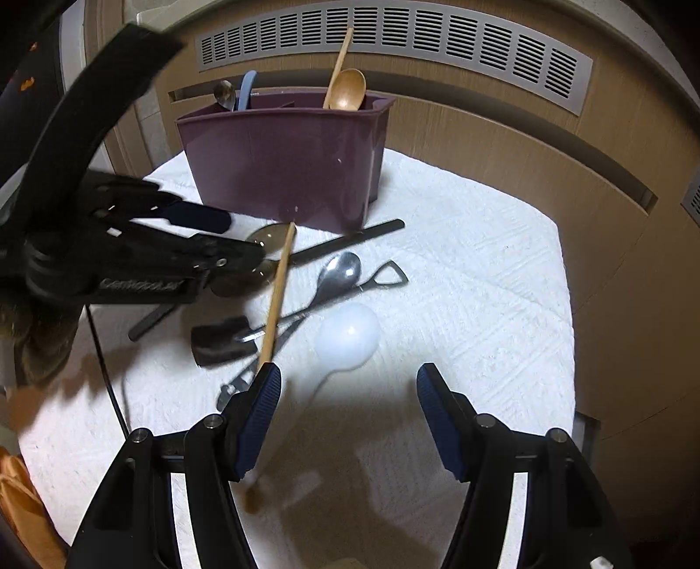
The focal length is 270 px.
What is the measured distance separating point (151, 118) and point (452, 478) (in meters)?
0.79

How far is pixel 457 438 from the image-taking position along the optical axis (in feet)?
0.23

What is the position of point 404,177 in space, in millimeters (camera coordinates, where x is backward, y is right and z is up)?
(-278, 63, 135)

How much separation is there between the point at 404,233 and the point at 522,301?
11.3 cm

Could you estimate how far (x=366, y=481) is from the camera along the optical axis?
11.3 cm

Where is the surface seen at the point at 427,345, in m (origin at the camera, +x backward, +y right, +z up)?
(-0.160, 0.049, -0.030)

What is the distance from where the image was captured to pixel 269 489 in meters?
0.11

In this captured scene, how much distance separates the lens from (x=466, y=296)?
7.14 inches

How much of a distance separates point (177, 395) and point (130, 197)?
4.90 inches

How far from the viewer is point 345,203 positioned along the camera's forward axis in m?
0.20

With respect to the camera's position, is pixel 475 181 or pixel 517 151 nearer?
pixel 517 151

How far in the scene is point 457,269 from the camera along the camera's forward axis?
0.646 ft

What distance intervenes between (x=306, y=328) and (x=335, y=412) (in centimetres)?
5.5

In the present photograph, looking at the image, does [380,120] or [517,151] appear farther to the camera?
[517,151]

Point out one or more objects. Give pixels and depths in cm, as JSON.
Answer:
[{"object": "pale blue handle", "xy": [246, 89], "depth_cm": 19.6}, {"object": "white textured cloth", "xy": [481, 271], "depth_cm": 19.7}, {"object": "light wooden spoon", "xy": [348, 89], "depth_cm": 17.8}, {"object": "plain steel spoon", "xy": [338, 273], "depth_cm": 19.0}, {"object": "white translucent plastic spoon", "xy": [348, 337], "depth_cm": 16.3}, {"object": "shovel-shaped metal spoon", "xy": [228, 339], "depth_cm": 15.6}]

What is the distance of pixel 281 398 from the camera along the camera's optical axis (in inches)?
5.49

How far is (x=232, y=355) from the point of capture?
15.2 cm

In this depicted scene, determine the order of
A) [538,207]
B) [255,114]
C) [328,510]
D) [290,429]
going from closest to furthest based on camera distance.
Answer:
[328,510] < [290,429] < [255,114] < [538,207]
